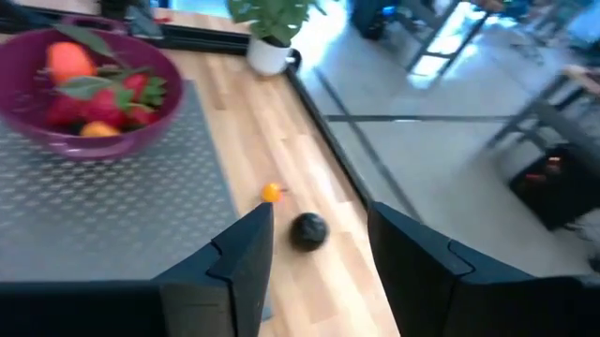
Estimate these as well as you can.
The fingertips would come level with the smooth round orange fruit near (69, 65) after a forward move of 8 in.
The lateral and vertical move bringing the gripper in line with the green leaf near (82, 87) is 8 in left and 1 in up.
Relative to the gripper, the small orange fruit near (272, 190) is on the left.
Relative to the gripper, the smooth round orange fruit near (69, 65) is on the left.
In the gripper frame, the vertical correction needed to align with the smooth round orange fruit near (69, 65) is 2 in up.
